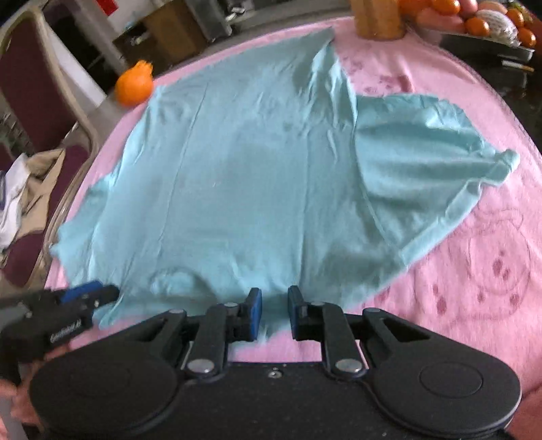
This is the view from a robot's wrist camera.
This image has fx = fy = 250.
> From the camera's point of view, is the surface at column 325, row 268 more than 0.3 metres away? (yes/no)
no
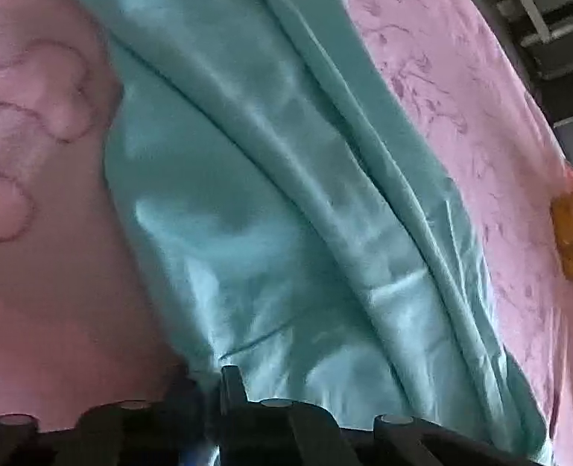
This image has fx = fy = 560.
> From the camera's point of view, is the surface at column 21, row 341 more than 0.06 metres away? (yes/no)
yes
